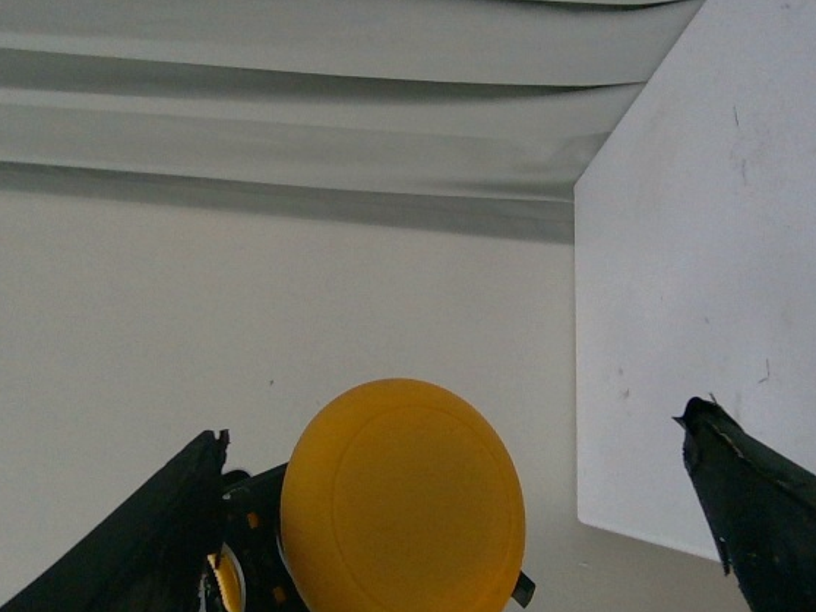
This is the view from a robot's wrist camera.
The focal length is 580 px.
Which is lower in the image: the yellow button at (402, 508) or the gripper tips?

the yellow button at (402, 508)

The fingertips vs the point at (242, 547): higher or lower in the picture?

higher

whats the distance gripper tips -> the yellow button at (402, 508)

2.1 centimeters

